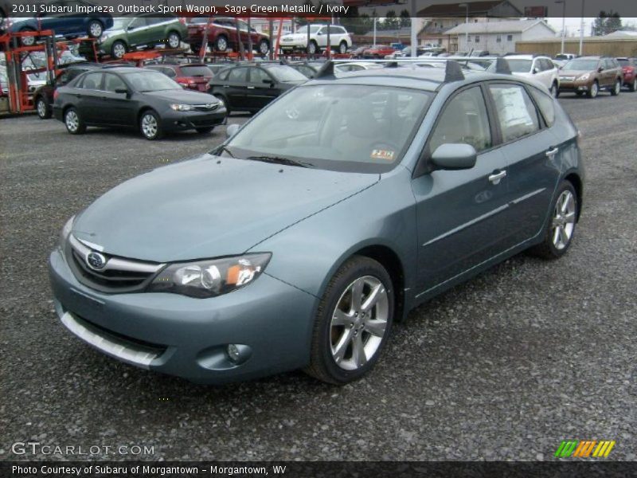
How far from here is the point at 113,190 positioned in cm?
409

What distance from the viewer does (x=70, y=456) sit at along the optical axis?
9.73 ft

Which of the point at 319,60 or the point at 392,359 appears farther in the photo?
the point at 319,60

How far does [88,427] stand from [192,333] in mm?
717

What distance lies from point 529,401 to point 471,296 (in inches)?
59.8

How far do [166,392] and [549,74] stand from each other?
24.6m

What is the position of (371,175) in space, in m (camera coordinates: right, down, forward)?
(0.30, -0.36, 3.84)

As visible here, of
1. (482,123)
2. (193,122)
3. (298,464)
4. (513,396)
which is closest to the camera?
(298,464)

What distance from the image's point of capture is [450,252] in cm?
418

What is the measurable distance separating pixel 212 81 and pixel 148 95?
5376 mm

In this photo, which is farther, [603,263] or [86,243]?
[603,263]

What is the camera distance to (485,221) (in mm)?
4492

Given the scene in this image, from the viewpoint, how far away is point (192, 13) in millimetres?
32281

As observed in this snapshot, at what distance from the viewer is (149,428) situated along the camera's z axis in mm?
3180

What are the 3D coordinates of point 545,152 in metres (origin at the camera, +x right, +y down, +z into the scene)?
(1.75, -0.67, 5.20)

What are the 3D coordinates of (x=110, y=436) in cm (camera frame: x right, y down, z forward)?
(-96, 91, 310)

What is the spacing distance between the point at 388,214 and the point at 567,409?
1.35 m

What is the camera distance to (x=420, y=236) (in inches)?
153

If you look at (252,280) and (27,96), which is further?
(27,96)

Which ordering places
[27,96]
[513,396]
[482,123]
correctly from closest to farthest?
[513,396] → [482,123] → [27,96]

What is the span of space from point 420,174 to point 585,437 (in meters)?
1.69

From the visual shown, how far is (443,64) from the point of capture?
4934 millimetres

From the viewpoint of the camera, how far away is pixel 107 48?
27.3 m
